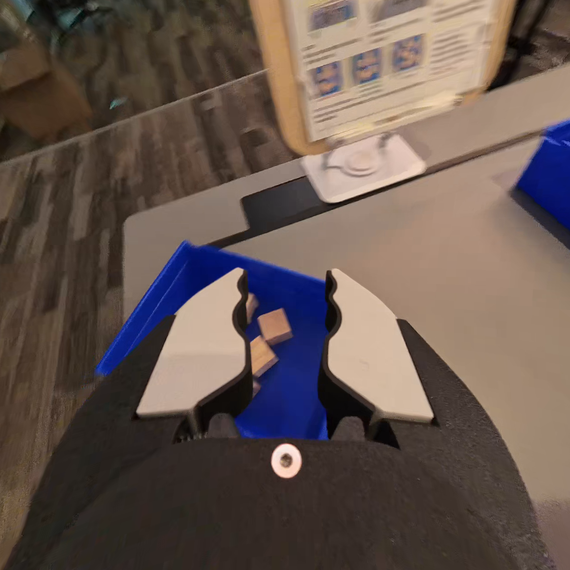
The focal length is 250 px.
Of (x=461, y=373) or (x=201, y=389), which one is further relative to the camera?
(x=461, y=373)

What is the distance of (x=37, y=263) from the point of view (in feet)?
5.361

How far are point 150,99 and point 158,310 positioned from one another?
9.715 feet

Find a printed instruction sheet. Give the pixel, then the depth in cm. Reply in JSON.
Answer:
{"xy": [377, 54], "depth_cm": 33.1}

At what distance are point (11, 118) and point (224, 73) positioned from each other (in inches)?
75.08

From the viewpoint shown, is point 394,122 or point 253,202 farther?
point 253,202

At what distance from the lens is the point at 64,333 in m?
1.350

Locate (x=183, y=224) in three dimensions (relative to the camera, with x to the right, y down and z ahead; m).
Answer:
(-0.220, -0.133, 0.546)

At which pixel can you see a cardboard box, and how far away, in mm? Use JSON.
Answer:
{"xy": [34, 86], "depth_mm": 2142}

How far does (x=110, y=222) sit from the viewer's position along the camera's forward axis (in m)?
1.694

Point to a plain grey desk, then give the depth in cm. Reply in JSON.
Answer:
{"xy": [426, 279], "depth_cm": 40.6}

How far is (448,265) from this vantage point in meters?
0.410

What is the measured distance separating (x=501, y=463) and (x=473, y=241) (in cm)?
47.8

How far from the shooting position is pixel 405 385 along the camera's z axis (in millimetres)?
68

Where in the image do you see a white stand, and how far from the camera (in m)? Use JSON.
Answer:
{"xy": [364, 170], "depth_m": 0.524}

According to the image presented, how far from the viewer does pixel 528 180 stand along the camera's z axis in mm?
432

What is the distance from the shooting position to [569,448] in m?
0.286

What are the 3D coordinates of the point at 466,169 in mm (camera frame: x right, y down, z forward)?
(366, -232, 494)

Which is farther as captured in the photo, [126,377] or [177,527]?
[126,377]

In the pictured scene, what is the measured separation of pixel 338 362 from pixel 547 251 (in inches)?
20.61

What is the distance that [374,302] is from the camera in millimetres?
102
